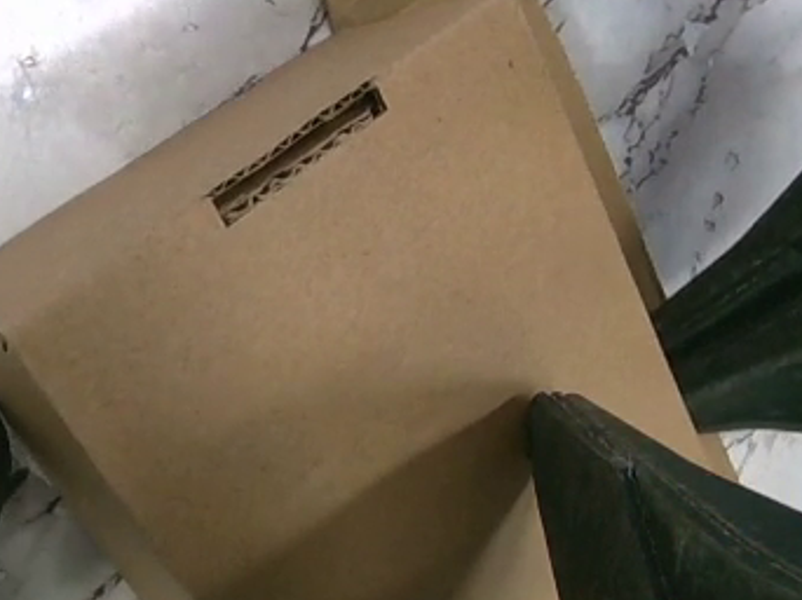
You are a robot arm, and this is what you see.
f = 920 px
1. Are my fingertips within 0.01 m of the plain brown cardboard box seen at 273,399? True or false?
False
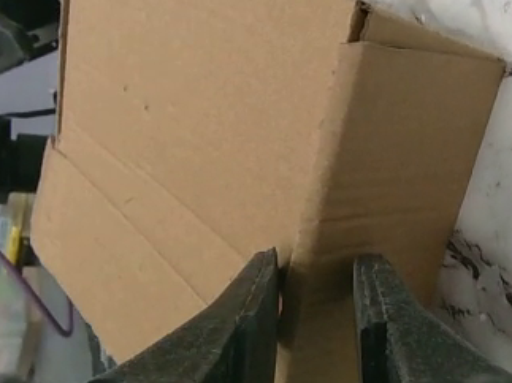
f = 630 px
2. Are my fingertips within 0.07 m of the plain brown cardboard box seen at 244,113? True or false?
True
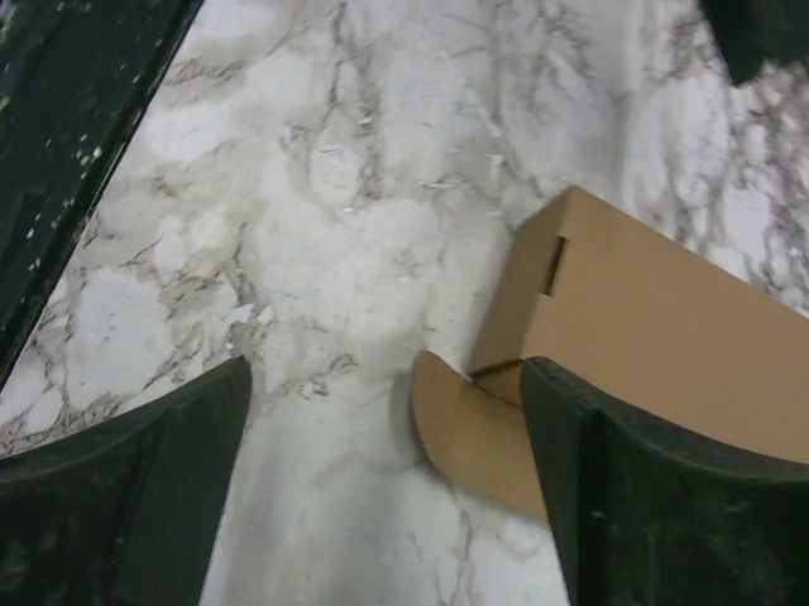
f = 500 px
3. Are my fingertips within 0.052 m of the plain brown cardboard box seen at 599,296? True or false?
False
